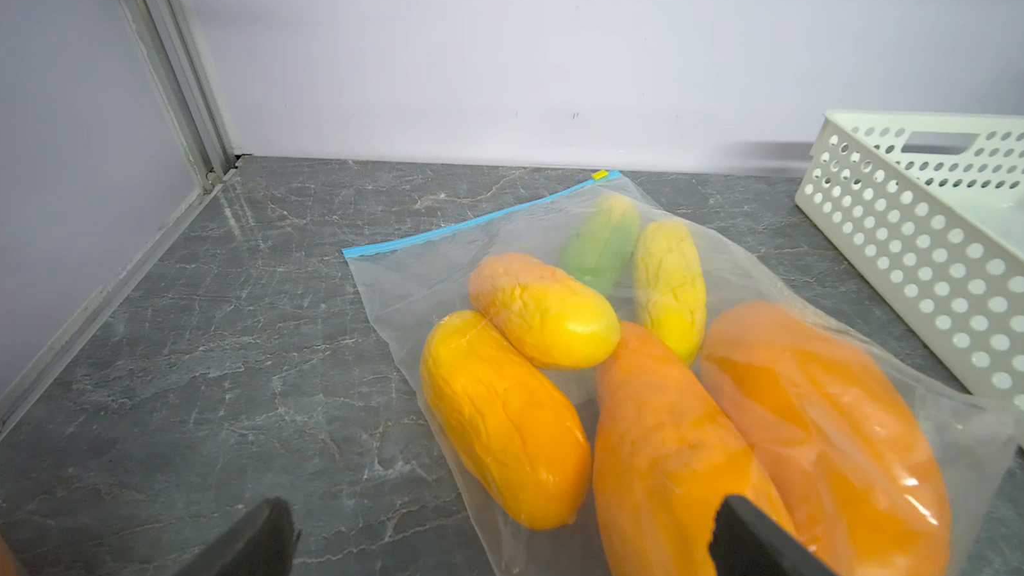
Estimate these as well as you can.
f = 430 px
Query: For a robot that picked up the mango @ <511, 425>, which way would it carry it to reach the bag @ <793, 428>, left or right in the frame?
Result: Right
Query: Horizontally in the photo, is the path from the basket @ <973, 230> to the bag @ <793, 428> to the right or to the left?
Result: Left
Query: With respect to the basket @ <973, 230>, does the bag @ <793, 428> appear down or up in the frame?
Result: Down
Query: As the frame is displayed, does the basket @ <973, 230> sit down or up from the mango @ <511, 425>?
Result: Up
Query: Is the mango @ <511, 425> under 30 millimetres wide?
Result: No
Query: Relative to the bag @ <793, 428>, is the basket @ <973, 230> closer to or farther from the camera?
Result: Farther
